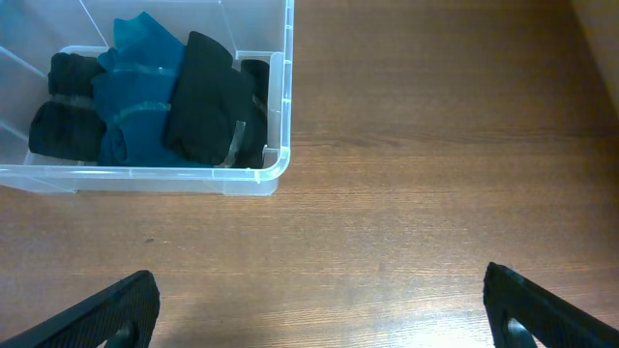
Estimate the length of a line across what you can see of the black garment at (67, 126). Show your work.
Physical size: about 7.0 cm
Edges: (62, 157), (72, 106)
Size in pixels = sqrt((72 - 62)^2 + (157 - 106)^2) = 52 px
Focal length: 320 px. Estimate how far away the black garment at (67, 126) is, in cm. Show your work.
Distance = focal length * physical size / size in pixels = 320 * 7.0 / 52 = 43.1 cm
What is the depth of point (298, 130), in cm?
47.7
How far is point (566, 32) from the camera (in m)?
0.568
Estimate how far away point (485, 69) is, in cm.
53.2
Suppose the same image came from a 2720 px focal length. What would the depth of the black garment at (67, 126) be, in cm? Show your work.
Distance = focal length * physical size / size in pixels = 2720 * 7.0 / 52 = 366.2 cm
